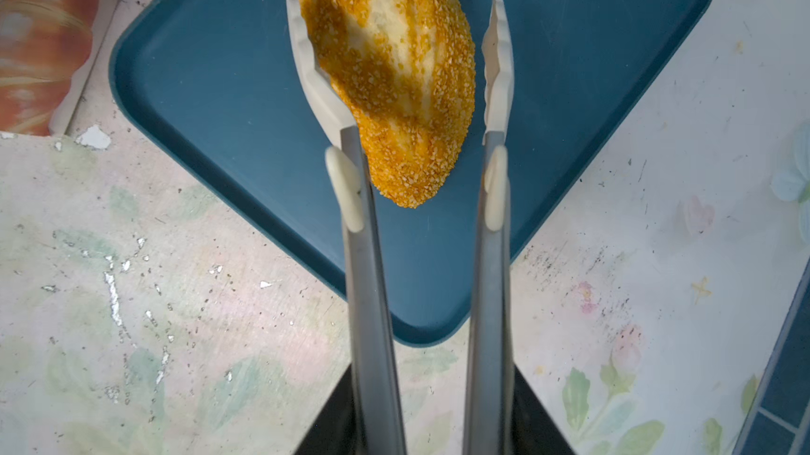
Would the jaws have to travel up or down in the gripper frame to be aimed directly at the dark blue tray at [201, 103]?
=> Move up.
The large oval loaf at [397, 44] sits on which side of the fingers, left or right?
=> I'm going with left.
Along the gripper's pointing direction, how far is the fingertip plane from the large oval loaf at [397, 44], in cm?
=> Around 11.4 cm forward.
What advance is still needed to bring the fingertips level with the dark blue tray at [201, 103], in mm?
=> Around 141 mm forward.
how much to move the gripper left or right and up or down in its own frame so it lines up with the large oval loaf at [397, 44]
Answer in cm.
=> Go 1.3 cm left and 7.8 cm up.
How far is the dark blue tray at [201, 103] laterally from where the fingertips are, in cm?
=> About 13.8 cm left, I think.
